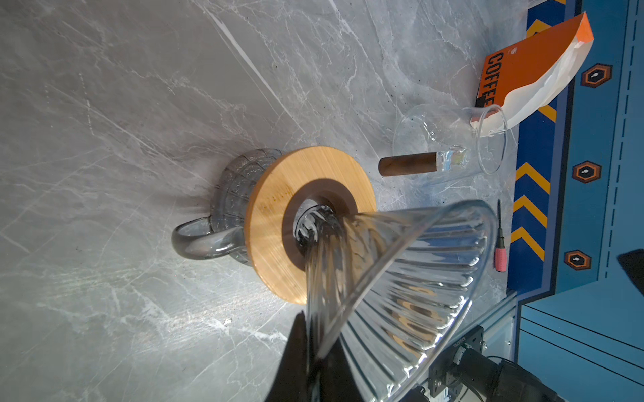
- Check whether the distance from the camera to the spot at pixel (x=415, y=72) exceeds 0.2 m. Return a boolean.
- True
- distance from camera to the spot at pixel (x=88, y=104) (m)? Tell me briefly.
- The spot at pixel (x=88, y=104) sits 0.167 m from the camera.
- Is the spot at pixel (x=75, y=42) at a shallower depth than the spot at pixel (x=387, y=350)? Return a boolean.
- False
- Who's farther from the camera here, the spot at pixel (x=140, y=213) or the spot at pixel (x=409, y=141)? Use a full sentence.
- Of the spot at pixel (x=140, y=213) and the spot at pixel (x=409, y=141), the more distant from the viewpoint is the spot at pixel (x=409, y=141).
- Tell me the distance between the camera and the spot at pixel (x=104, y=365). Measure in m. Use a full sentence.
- Looking through the camera, the spot at pixel (x=104, y=365) is about 0.185 m away.
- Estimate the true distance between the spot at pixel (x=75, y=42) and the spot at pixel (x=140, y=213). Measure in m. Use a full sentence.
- distance from the spot at pixel (x=75, y=42) to the spot at pixel (x=140, y=213) is roughly 0.122 m
